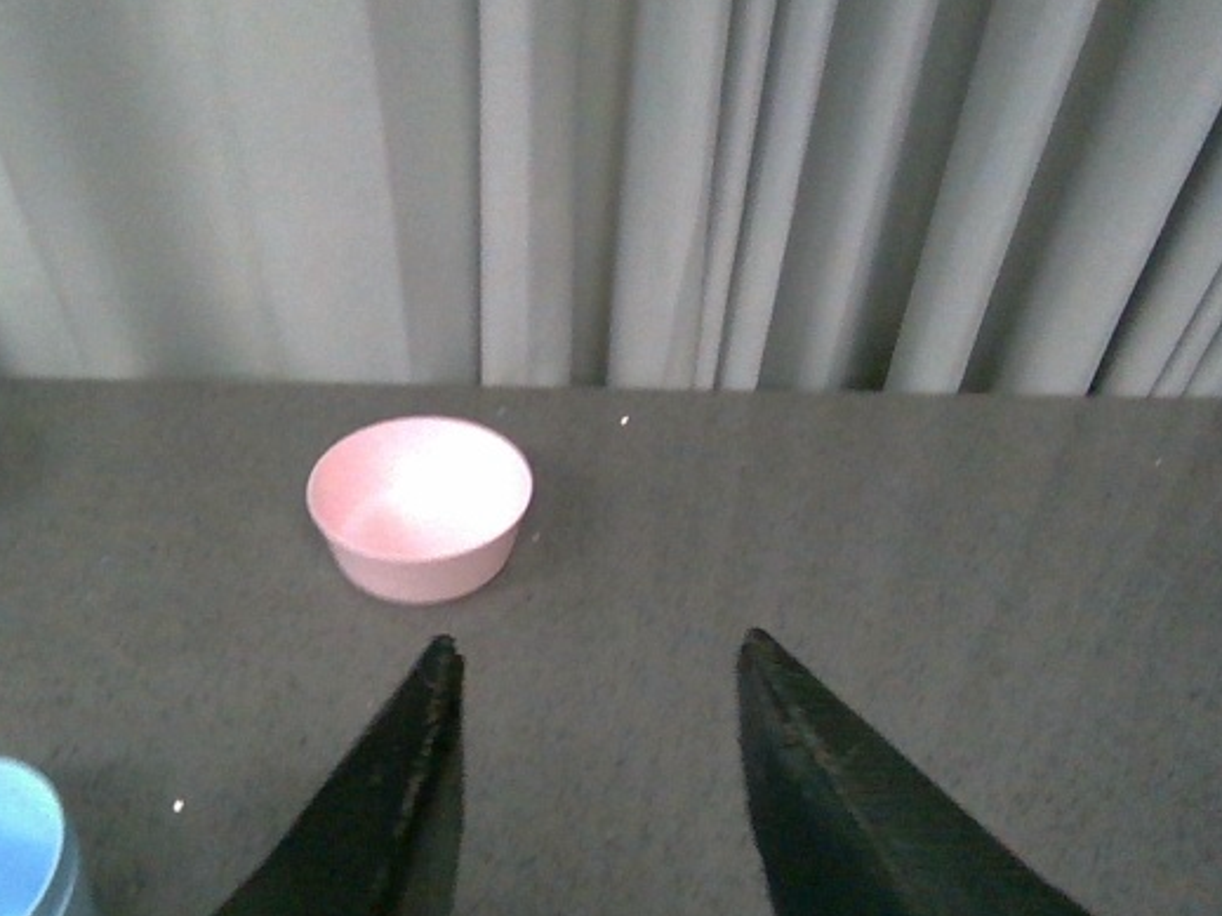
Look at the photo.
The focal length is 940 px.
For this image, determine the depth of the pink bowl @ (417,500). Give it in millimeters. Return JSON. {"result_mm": 560}
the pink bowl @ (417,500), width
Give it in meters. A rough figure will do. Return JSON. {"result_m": 0.11}
